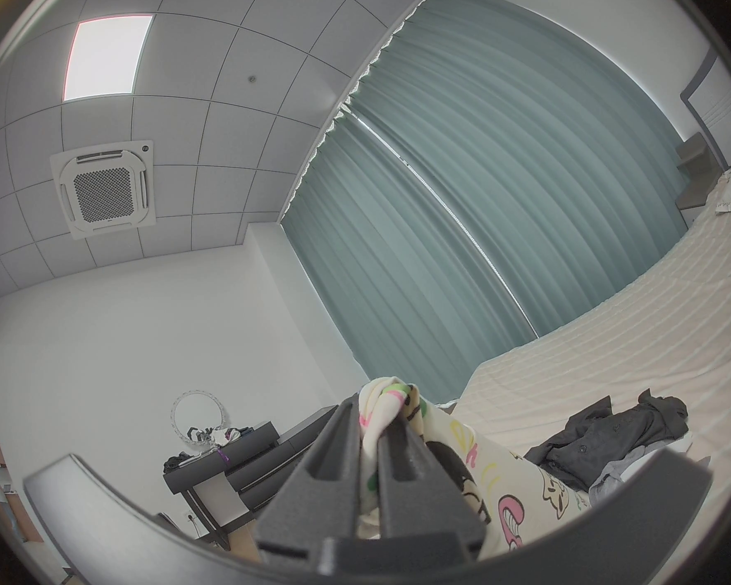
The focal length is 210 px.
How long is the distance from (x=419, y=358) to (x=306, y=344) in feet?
3.68

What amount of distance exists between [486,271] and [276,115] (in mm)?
2147

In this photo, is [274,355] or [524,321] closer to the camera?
[524,321]

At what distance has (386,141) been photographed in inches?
59.26

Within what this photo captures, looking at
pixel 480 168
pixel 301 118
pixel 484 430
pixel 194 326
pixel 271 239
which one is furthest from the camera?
pixel 271 239

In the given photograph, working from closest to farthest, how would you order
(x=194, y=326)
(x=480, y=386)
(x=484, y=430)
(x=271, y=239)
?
(x=484, y=430) < (x=480, y=386) < (x=194, y=326) < (x=271, y=239)

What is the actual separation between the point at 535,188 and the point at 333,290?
6.550 ft

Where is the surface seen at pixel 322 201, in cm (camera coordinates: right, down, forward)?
(-46.0, -96.9, 214.7)

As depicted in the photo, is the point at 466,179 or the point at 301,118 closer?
the point at 466,179

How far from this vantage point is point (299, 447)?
1.53 metres

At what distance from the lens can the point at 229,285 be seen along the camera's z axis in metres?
2.30

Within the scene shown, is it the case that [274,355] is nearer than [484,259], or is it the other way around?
[484,259]

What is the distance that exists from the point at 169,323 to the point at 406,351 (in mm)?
2371

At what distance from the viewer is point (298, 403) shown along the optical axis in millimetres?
2083

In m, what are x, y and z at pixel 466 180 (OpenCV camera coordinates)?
(0.662, -0.731, 1.221)

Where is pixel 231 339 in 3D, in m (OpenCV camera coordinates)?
(-1.417, 0.507, 2.016)

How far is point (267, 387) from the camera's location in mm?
1988

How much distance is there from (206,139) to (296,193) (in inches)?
49.10

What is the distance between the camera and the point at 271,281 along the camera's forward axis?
90.61 inches

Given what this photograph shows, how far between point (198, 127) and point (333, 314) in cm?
223.3

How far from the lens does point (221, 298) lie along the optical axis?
2.17 m

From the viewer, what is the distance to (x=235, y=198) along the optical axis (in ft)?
6.58

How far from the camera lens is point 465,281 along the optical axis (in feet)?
4.56
